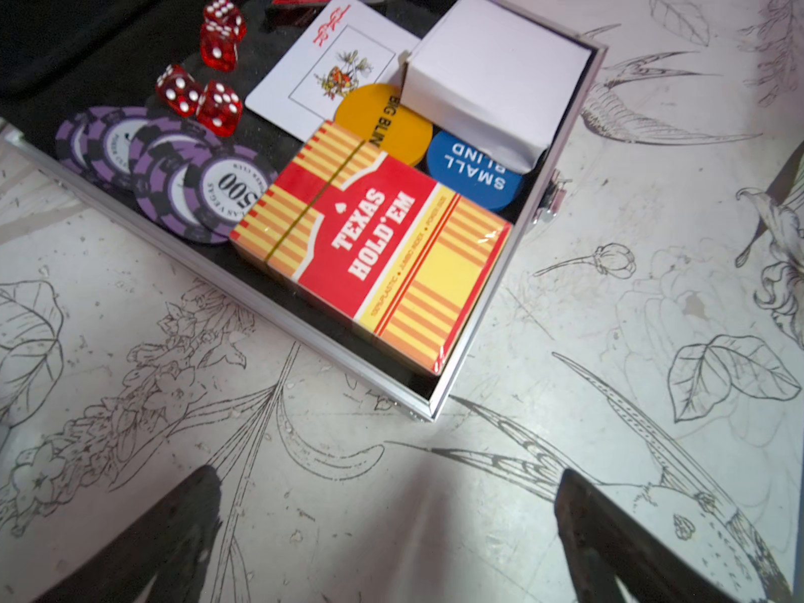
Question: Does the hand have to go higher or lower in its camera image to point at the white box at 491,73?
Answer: Up

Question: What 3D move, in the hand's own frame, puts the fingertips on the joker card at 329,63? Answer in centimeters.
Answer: Left: 3 cm, up: 11 cm, forward: 15 cm

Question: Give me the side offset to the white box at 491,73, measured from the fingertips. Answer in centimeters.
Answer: Right: 5 cm

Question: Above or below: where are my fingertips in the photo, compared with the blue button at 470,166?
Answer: Below

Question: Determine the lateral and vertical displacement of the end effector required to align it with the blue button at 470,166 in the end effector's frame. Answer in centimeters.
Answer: Right: 4 cm, up: 7 cm

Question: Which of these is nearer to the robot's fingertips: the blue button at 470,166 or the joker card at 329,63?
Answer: The blue button

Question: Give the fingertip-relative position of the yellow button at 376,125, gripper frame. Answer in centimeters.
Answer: Left: 1 cm, up: 8 cm, forward: 12 cm

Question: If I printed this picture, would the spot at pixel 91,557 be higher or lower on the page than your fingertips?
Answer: Lower

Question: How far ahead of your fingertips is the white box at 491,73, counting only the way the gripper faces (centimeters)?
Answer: 12 cm

